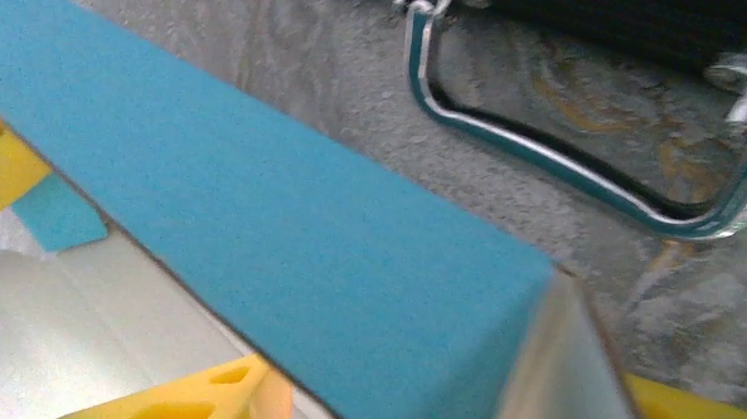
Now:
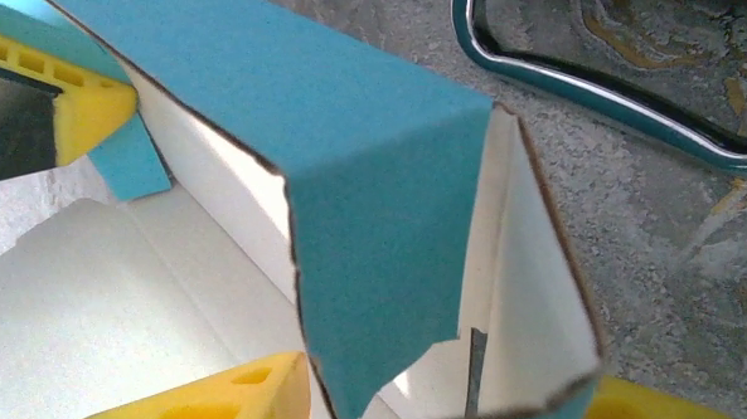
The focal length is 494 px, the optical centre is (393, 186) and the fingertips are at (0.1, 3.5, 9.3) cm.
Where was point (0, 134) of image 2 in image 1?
out of view
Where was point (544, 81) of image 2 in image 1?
[498, 140]
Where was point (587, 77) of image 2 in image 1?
[536, 138]
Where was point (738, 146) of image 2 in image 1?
[672, 211]
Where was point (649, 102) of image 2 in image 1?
[596, 168]
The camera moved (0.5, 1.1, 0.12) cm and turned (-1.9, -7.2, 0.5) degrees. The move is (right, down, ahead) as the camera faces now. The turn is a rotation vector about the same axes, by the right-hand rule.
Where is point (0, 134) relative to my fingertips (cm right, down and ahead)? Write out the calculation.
Same point in image 1: out of view, so can't triangulate
Depth ≈ 17.4 cm
Right of the camera ≈ -14.0 cm
Down from the camera ≈ -1.9 cm
From the fingertips = (right, down, depth) - fingertips = (-14.0, -1.9, 17.4) - (0.1, 3.5, 9.3) = (-14.1, -5.4, 8.1) cm
Would closing now pinch that exact spot? no
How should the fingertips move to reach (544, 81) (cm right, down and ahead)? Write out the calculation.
Same point in image 1: (498, 140)
Lens distortion: small
Without the rotation = (498, 140) rotated by (1.9, 7.2, -0.5) degrees = (565, 120)
Shift in y = 120 - 81 = 39 px
Pixels from centre = 120 - 186 = -66 px
Depth = (focal length × move down - pixels from centre × move ahead) / shift = (494 × 1.1 - (-66) × 0.12) / 39 = (543.4 - (-7.92)) / 39 = 551.32 / 39 = 14.1 cm
Right of the camera = (x - centre x) × depth / focal length = (544 - 393) × 14.1 / 494 = 4.3 cm
Down from the camera = (y - centre y) × depth / focal length = (81 - 186) × 14.1 / 494 = -3.0 cm
From the fingertips = (right, down, depth) - fingertips = (4.3, -3.0, 14.1) - (0.1, 3.5, 9.3) = (4.2, -6.5, 4.8) cm
Would closing now pinch that exact spot? no
